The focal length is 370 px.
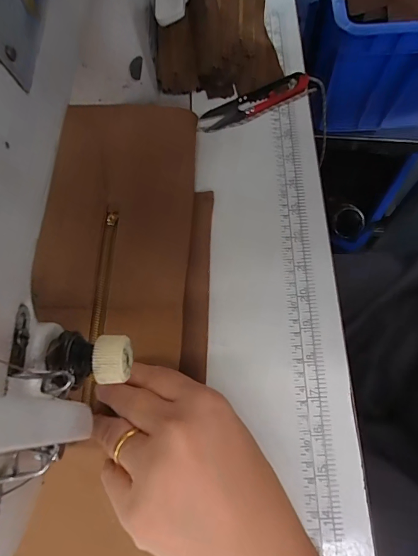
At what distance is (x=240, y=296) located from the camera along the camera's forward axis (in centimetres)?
29.5

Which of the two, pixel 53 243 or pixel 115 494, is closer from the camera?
pixel 115 494

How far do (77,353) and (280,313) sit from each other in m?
0.168

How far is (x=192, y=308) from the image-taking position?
0.950 feet

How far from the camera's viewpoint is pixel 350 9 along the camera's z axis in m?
0.559

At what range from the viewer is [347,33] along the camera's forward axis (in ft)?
1.534

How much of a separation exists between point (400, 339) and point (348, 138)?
38.8 centimetres

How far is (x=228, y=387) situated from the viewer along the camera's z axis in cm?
26.9

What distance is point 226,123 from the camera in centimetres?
34.5

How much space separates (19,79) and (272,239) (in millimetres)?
213

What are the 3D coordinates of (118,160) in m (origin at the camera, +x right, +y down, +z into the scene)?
(-0.076, -0.099, 0.322)

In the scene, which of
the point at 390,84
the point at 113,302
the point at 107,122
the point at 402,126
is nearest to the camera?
the point at 113,302

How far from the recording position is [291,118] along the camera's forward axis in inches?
13.57

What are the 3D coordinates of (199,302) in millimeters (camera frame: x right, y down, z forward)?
(-7, 19, 293)

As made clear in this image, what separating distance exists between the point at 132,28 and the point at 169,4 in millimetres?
46

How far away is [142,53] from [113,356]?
0.843ft

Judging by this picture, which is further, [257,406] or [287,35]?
[287,35]

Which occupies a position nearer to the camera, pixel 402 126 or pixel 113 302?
pixel 113 302

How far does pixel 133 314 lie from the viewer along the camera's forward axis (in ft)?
0.938

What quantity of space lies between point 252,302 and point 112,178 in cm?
15.9

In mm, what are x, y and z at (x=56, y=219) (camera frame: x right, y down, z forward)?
(-128, -49, 324)

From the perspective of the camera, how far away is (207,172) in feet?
1.083

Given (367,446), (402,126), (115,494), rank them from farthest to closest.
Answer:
(402,126) → (367,446) → (115,494)
